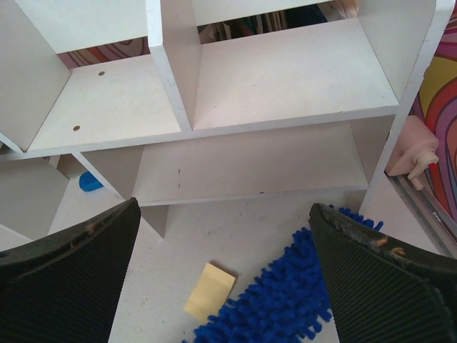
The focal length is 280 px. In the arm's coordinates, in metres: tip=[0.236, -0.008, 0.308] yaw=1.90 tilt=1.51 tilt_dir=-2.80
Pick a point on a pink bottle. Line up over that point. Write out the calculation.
Pink bottle: pixel (416, 146)
Where the gripper would land: (268, 310)
Error right in the picture ~ 0.240 m
Error up in the picture ~ 0.211 m
Picture right, in the arm's axes = (cos(yaw), sin(yaw)) = (cos(1.90), sin(1.90)) = (-0.323, 0.946)
Picture up, in the arm's axes = (-sin(yaw), cos(yaw)) = (-0.946, -0.323)
Move = error right * picture right + error up * picture up = 0.240 * (-0.323, 0.946) + 0.211 * (-0.946, -0.323) = (-0.277, 0.159) m
Target = tip + move = (0.236, -0.008) + (-0.277, 0.159) = (-0.041, 0.151) m
Distance to move = sqrt((-0.277)**2 + 0.159**2) = 0.319 m
Already lined up (within 0.02 m)? 0.319 >= 0.02, so no
